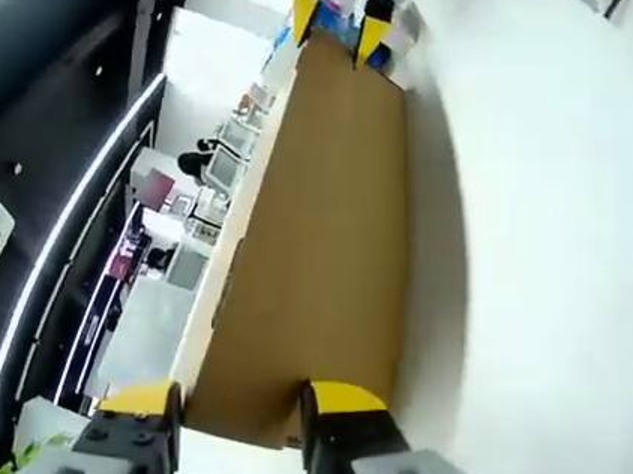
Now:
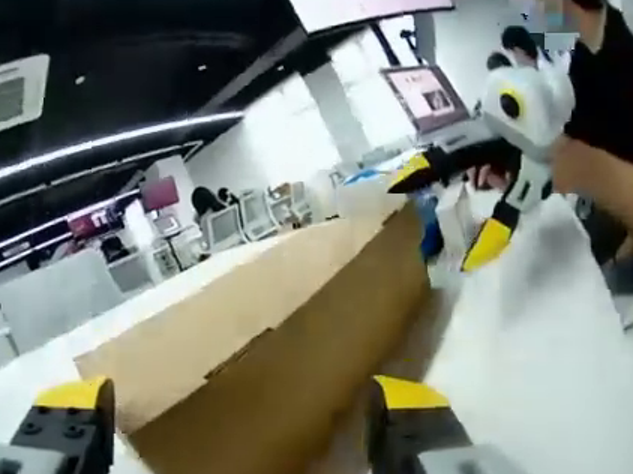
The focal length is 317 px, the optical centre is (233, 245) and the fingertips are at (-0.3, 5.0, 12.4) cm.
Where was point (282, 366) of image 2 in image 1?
[292, 271]
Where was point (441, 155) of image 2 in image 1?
out of view
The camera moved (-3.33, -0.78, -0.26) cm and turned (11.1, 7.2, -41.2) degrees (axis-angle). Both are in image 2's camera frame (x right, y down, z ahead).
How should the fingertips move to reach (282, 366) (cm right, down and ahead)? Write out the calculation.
Match in image 1: (292, 271)
Lens distortion: small
Corrected for the turn = (292, 271) rotated by (-11.1, -7.2, 41.2) degrees = (202, 349)
Shift in x = 202 − 282 = -80 px
Pixels from centre = 202 − 233 = -31 px
Depth = (focal length × move right − pixels from centre × move ahead) ÷ shift = (317 × (-3.33) − (-31) × (-0.26)) ÷ (-80) = (-1055.61 − 8.06) ÷ (-80) = -1063.67 ÷ (-80) = 13.3 cm
Right of the camera ≈ 2.2 cm
Down from the camera ≈ 5.4 cm
From the fingertips = (right, down, depth) − fingertips = (2.2, 5.4, 13.3) − (-0.3, 5.0, 12.4) = (2.5, 0.4, 0.9) cm
If I closed now, would that point be between the fingertips? maybe
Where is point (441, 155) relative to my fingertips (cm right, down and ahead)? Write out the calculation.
Match in image 1: out of view, so can't triangulate
Depth ≈ 22.9 cm
Right of the camera ≈ 18.5 cm
Down from the camera ≈ -8.1 cm
From the fingertips = (right, down, depth) − fingertips = (18.5, -8.1, 22.9) − (-0.3, 5.0, 12.4) = (18.8, -13.1, 10.5) cm
If I closed now, would that point be between the fingertips? no
